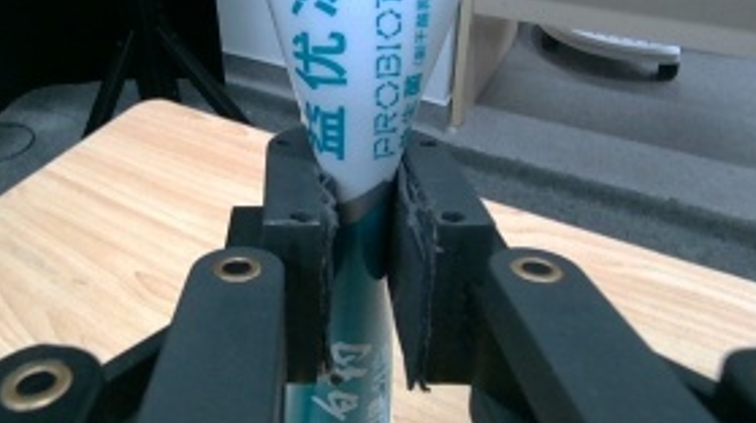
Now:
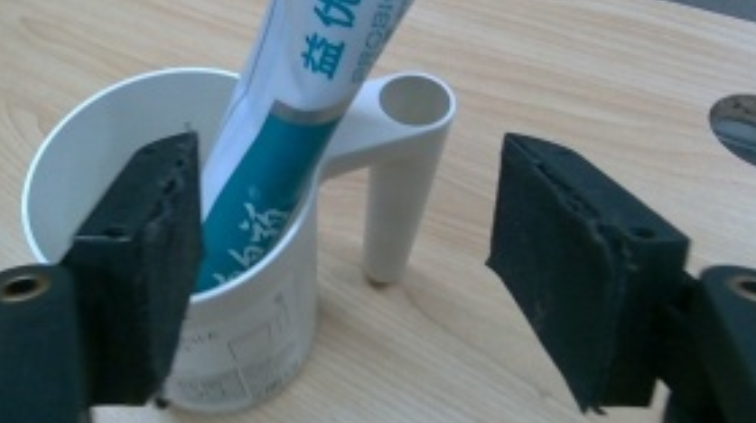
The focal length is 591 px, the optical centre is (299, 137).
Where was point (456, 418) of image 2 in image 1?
out of view
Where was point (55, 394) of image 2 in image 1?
on the gripper
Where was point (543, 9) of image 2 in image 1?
[605, 277]
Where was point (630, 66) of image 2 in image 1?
[695, 344]
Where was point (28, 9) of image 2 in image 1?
[141, 262]
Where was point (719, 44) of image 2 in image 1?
out of view
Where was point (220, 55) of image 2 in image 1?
hidden
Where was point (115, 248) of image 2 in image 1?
on the gripper
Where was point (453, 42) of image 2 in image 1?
hidden
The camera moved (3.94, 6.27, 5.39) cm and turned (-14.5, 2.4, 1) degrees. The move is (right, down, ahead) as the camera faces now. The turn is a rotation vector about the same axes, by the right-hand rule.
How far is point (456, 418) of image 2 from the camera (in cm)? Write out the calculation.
Same point in image 1: out of view, so can't triangulate
Depth by eye ≈ 19.9 cm
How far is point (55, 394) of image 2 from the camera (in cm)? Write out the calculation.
Same point in image 1: it moves with the camera, so can't triangulate
Depth by eye ≈ 5.1 cm
